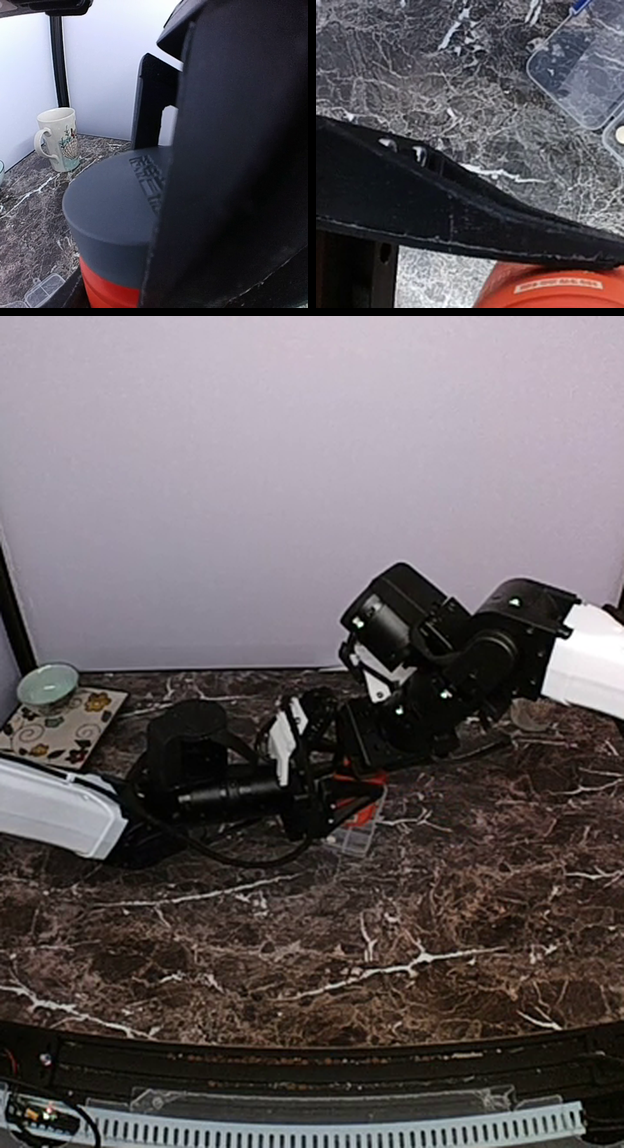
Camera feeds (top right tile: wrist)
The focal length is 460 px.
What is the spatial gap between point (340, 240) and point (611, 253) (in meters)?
0.070

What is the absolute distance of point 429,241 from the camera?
0.092 m

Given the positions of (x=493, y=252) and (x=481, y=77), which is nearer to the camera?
(x=493, y=252)

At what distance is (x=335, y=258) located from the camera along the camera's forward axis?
4.62 inches

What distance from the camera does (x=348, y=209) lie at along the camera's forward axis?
0.297 ft

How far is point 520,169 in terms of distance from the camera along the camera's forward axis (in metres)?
0.324

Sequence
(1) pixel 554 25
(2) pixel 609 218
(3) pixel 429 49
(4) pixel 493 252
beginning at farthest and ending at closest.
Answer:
(3) pixel 429 49, (1) pixel 554 25, (2) pixel 609 218, (4) pixel 493 252

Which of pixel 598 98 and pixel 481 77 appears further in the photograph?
pixel 481 77

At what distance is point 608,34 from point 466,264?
196 mm

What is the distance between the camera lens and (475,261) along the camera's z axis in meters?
0.333

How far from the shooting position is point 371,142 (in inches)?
3.61

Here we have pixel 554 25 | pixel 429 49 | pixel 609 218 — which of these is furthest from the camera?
pixel 429 49

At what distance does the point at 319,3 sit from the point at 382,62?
4.01 inches

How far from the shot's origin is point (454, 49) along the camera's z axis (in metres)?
0.349

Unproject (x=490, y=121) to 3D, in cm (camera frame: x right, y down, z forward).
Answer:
(1.5, -2.4, 33.4)

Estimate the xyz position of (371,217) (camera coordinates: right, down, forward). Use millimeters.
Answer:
(-20, 13, 90)

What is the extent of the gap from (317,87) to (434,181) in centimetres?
33.9

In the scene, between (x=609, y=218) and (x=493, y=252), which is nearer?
(x=493, y=252)

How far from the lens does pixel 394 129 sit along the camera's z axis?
14.35 inches

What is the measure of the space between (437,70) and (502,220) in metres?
0.274

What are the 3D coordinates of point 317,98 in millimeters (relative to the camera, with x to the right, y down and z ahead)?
(-137, -48, 397)

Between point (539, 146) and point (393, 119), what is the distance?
0.121 meters

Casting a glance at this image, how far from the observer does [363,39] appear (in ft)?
1.254
